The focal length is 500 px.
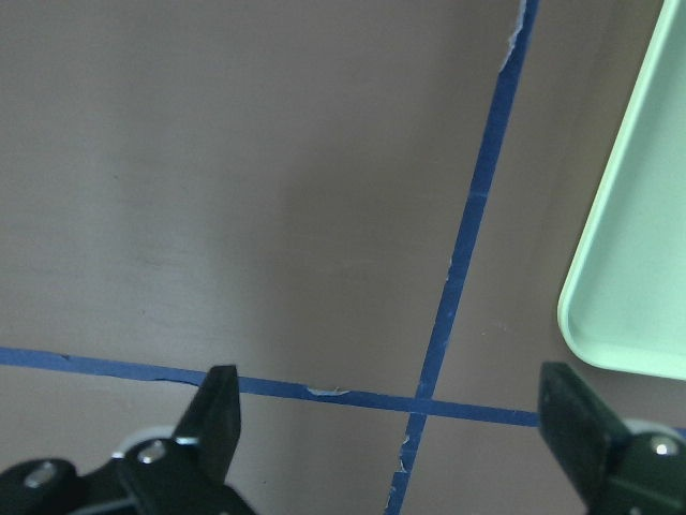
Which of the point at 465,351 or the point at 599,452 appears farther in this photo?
the point at 465,351

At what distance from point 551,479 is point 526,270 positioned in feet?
0.450

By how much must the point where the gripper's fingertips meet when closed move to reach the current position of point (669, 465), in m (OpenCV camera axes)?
(0.048, 0.000, -0.066)

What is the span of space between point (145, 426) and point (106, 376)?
35 millimetres

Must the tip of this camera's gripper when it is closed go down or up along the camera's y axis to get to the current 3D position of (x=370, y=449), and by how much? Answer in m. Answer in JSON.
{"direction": "down", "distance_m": 0.070}

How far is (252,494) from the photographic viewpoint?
28.8 centimetres

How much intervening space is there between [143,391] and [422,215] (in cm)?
17.1

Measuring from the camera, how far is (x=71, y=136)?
0.720 feet

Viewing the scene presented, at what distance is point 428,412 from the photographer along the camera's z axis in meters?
0.277

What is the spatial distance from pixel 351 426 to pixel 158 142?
0.177 meters

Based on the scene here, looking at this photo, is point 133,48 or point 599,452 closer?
point 599,452

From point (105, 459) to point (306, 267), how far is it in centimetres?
15.8

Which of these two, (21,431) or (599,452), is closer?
(599,452)

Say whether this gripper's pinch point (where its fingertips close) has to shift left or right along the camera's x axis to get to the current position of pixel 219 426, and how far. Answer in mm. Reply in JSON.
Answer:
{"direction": "left", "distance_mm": 44}

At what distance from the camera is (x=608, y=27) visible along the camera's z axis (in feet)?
0.709

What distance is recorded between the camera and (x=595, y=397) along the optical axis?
0.122 metres

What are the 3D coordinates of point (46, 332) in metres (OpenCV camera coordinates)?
(-0.152, 0.038, 0.249)

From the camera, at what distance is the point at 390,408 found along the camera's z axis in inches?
10.81

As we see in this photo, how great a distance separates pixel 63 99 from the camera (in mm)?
214

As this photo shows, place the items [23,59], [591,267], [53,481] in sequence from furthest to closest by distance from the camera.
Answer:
[591,267] → [23,59] → [53,481]

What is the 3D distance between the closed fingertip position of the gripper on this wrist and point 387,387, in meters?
0.116

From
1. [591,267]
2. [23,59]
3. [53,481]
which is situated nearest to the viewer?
[53,481]

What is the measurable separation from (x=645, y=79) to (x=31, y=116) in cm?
26.7

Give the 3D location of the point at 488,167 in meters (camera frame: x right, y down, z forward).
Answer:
(0.064, -0.041, 0.234)

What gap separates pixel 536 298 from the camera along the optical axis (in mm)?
258

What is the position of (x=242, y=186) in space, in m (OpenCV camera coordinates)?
(-0.050, -0.032, 0.231)

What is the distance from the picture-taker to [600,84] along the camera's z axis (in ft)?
0.735
